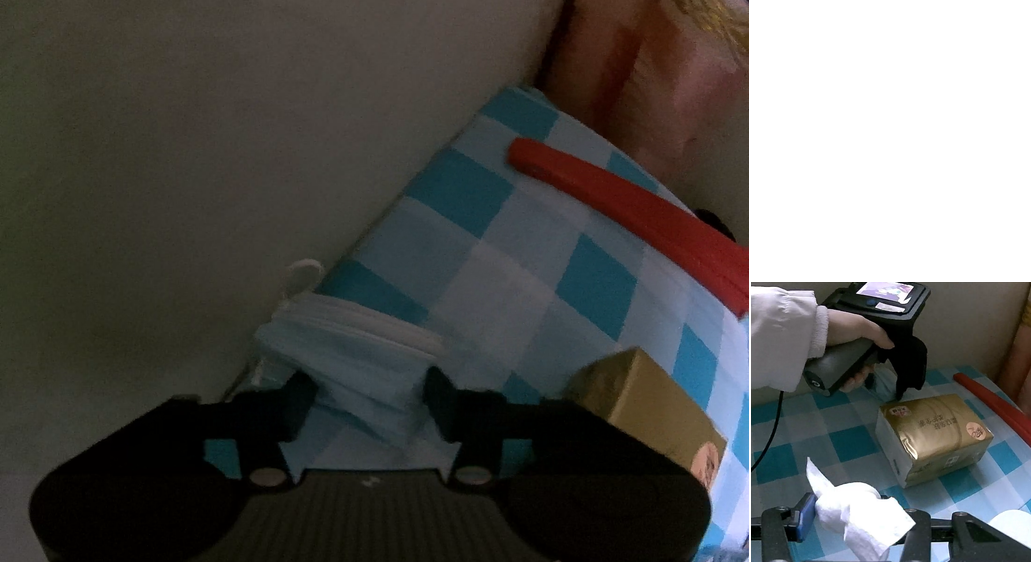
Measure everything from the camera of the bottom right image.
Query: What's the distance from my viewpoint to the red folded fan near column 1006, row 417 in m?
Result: 0.418
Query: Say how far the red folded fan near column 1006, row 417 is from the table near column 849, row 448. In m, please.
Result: 0.312
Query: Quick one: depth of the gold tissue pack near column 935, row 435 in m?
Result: 0.272
